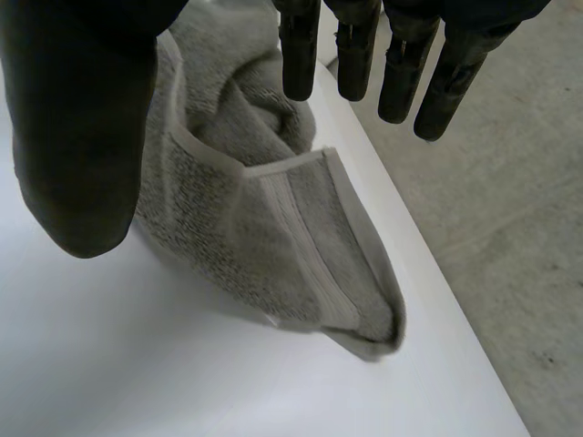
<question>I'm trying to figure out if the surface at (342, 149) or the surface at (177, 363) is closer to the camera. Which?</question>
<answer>The surface at (177, 363).</answer>
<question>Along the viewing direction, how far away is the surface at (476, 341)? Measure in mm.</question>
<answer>574 mm.</answer>
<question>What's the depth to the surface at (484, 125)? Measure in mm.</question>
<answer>651 mm.</answer>
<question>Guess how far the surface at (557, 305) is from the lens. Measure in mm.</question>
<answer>526 mm.</answer>
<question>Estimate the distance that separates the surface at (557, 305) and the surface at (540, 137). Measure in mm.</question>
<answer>268 mm.</answer>
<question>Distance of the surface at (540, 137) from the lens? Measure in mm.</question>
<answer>585 mm.</answer>
